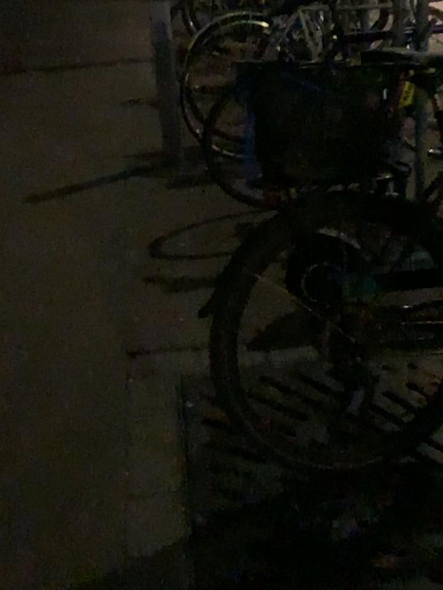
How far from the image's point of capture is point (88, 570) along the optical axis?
207 centimetres

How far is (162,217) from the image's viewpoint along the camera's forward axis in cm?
392

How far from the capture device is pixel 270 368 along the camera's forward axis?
2.65m

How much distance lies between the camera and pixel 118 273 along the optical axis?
341cm

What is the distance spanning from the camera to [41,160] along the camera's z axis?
15.2 feet

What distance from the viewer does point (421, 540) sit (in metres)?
2.11

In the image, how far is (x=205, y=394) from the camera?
267 cm

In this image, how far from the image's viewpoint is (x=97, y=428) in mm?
2554
